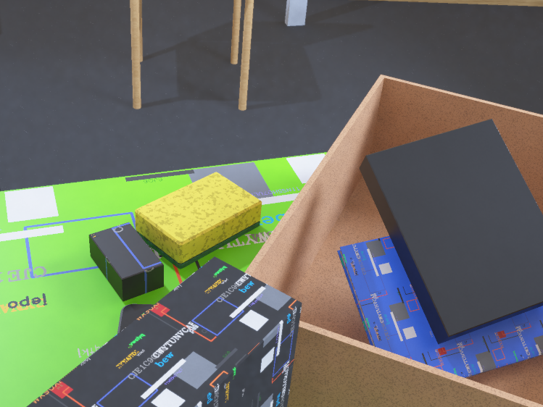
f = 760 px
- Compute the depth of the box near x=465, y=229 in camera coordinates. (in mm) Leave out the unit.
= 644
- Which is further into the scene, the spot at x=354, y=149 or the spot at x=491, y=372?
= spot at x=354, y=149
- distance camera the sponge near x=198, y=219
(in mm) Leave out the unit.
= 736
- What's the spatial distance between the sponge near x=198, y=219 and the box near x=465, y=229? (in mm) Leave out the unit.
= 253
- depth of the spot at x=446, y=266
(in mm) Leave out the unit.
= 628
